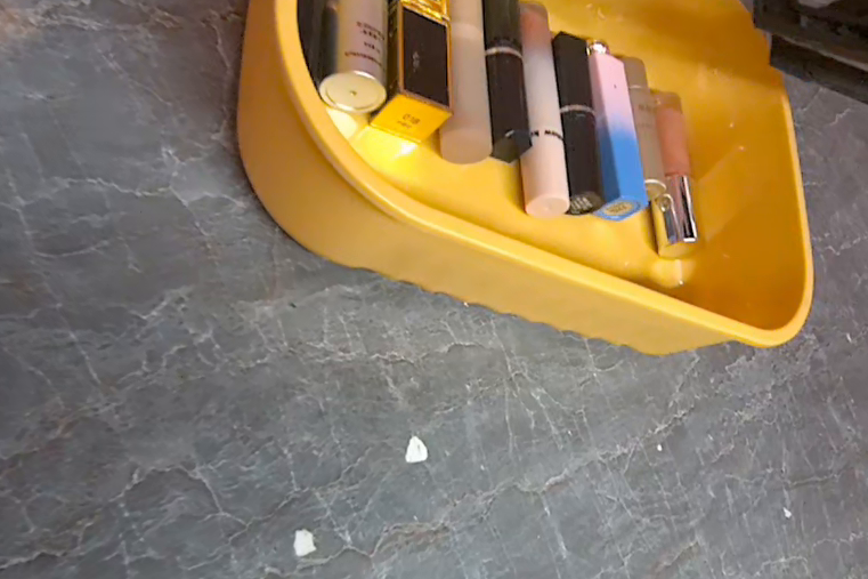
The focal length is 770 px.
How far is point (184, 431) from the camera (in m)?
0.22
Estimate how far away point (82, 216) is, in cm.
21.7
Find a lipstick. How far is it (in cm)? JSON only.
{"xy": [542, 97], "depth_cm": 32.5}
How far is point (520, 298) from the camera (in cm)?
26.7
